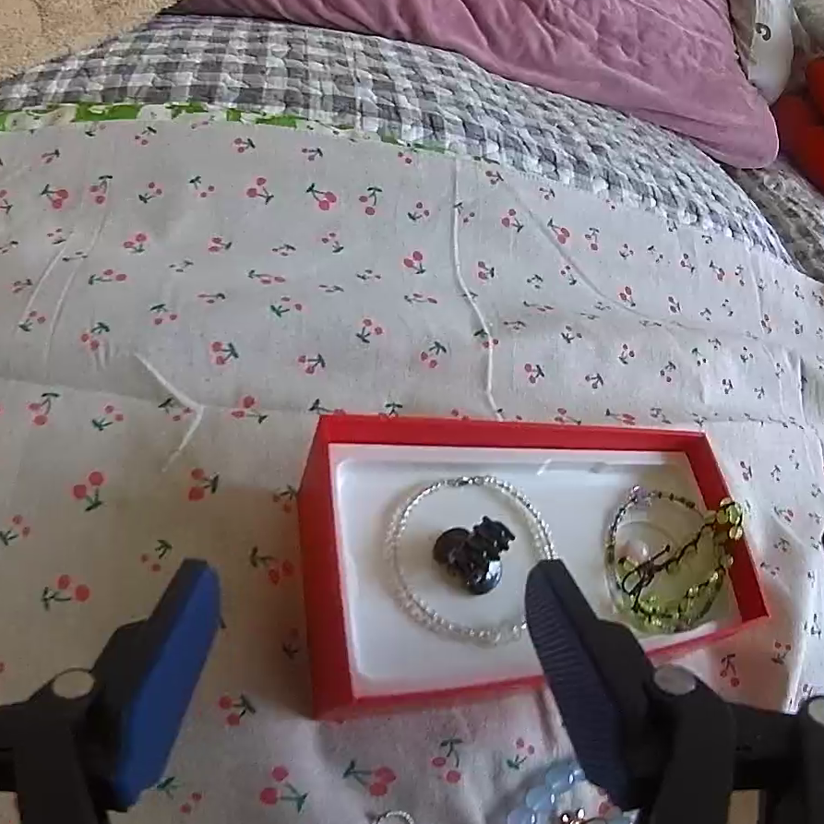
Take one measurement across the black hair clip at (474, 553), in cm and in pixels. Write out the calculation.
True span ≈ 2.4 cm
Opposite edges: (451, 577), (504, 524)
Span in pixels = √((504 - 451)² + (577 - 524)²) = 75 px
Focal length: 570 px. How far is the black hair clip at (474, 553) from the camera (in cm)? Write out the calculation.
Distance = focal length · true span / span in pixels = 570 · 2.4 / 75 = 18.2 cm
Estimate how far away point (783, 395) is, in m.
0.342
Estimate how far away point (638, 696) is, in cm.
7.2
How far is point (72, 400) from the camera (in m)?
0.219
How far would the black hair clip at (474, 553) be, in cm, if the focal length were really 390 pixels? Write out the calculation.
Distance = focal length · true span / span in pixels = 390 · 2.4 / 75 = 12.5 cm
